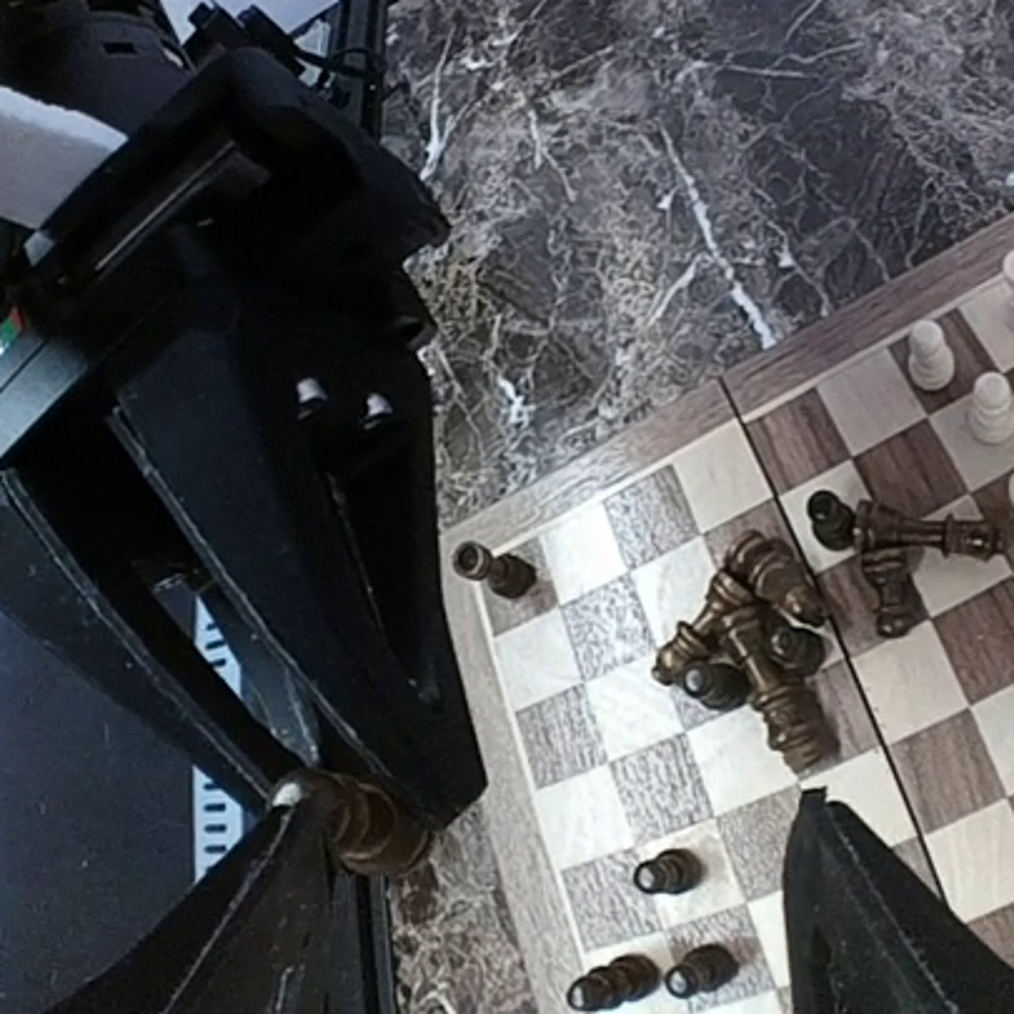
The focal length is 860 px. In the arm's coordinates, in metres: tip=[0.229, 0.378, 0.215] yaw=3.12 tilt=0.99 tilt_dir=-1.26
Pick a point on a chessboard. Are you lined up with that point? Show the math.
Chessboard: at (987, 757)
Going straight down, the gripper lands at: (835, 814)
Gap right in the image: about 0.052 m
Gap up in the image: about 0.011 m
Image right, in the arm's axes = (cos(yaw), sin(yaw)) = (cos(3.12), sin(3.12)) = (-1.000, 0.022)
Image up, in the arm's axes = (-sin(yaw), cos(yaw)) = (-0.022, -1.000)
Move = gap right * image right + gap up * image up = 0.052 * (-1.000, 0.022) + 0.011 * (-0.022, -1.000) = (-0.052, -0.010) m
New position = tip + move = (0.229, 0.378) + (-0.052, -0.010) = (0.177, 0.368) m
Distance to move = sqrt((-0.052)^2 + (-0.010)^2) = 0.053 m
Lined up (within 0.02 m)? 0.053 >= 0.02, so no
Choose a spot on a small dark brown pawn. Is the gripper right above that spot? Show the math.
Small dark brown pawn: at (509, 574)
Going straight down, the gripper lands at: (835, 814)
Gap right in the image: about -0.107 m
Gap up in the image: about 0.093 m
Image right, in the arm's axes = (cos(yaw), sin(yaw)) = (cos(3.12), sin(3.12)) = (-1.000, 0.022)
Image up, in the arm's axes = (-sin(yaw), cos(yaw)) = (-0.022, -1.000)
Move = gap right * image right + gap up * image up = -0.107 * (-1.000, 0.022) + 0.093 * (-0.022, -1.000) = (0.105, -0.095) m
New position = tip + move = (0.229, 0.378) + (0.105, -0.095) = (0.334, 0.283) m
Distance to move = sqrt(0.105^2 + (-0.095)^2) = 0.142 m
Lined up (within 0.02 m)? 0.142 >= 0.02, so no
